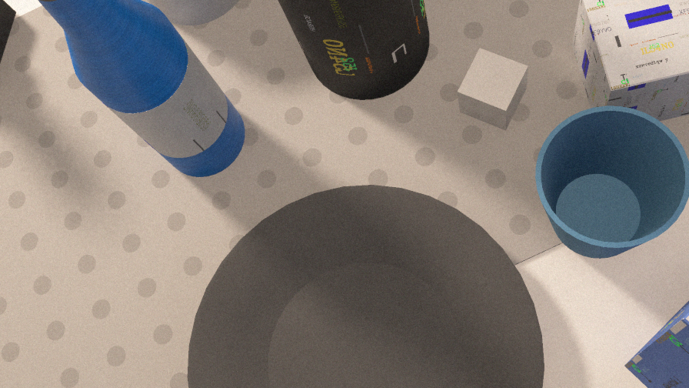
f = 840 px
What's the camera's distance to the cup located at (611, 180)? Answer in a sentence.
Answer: I'd estimate 53.5 centimeters.
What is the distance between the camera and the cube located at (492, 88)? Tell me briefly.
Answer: Maybe 53.6 centimeters.
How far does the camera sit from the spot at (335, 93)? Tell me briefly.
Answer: Approximately 59.2 centimeters.
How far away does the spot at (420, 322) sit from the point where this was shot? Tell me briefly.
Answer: About 52.9 centimeters from the camera.
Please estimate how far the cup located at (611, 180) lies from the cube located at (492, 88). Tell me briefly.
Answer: Straight line: 9.5 centimeters.
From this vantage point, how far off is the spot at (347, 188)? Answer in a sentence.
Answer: It's roughly 54.4 centimeters from the lens.
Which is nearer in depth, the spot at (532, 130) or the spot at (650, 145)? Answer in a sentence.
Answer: The closer one is the spot at (650, 145).
